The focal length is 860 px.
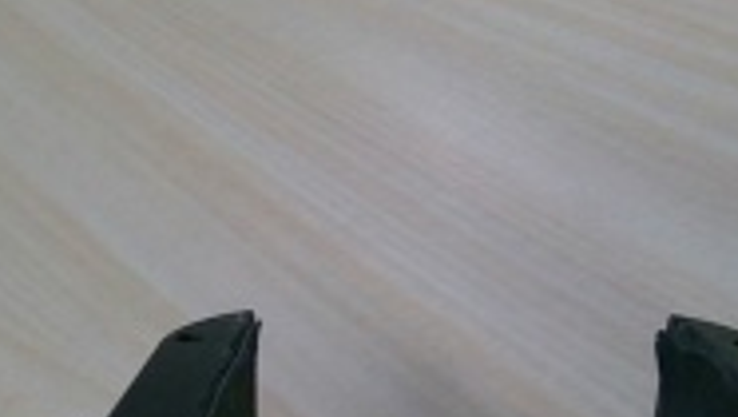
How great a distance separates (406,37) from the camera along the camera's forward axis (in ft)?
0.61

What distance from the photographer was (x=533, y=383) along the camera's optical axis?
138 mm

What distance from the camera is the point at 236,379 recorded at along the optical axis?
90mm

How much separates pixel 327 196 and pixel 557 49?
53mm

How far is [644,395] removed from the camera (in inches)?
5.20

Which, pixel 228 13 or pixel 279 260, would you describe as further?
pixel 228 13

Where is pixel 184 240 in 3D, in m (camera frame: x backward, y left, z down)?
(-0.176, 0.038, 0.007)

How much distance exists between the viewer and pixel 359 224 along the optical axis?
165mm

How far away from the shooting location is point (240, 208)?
0.18 metres

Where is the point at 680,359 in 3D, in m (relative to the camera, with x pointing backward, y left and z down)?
(-0.092, -0.034, 0.016)

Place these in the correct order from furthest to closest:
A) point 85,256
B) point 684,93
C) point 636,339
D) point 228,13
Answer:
point 228,13 → point 85,256 → point 684,93 → point 636,339

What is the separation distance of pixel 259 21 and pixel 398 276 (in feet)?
0.25

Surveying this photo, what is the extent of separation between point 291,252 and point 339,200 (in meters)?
0.01

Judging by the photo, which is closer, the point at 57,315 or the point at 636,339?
the point at 636,339

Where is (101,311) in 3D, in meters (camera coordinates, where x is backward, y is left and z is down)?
(-0.173, 0.054, 0.021)

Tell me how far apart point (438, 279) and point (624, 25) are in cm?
6.2

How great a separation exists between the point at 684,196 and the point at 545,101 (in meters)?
0.03

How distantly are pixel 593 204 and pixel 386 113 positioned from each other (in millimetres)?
47

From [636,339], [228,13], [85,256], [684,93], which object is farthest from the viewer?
[228,13]

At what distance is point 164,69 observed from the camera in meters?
0.20

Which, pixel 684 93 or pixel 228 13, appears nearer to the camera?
pixel 684 93

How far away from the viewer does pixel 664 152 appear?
0.15 m

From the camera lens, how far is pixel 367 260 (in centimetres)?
16.0
